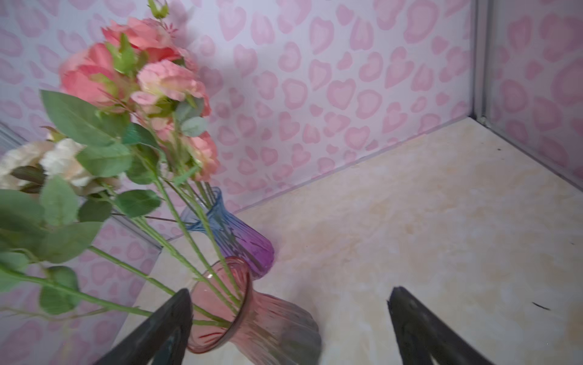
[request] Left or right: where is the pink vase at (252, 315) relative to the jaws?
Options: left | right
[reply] left
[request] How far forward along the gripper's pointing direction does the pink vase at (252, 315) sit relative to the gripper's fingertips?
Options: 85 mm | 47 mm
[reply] 85 mm
